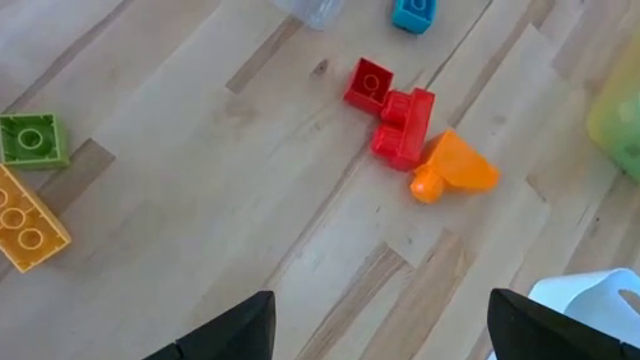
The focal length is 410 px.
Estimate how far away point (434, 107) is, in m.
0.380
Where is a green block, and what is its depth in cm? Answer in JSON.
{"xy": [31, 138], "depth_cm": 26.9}
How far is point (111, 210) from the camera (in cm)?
29.3
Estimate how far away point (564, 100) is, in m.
0.429
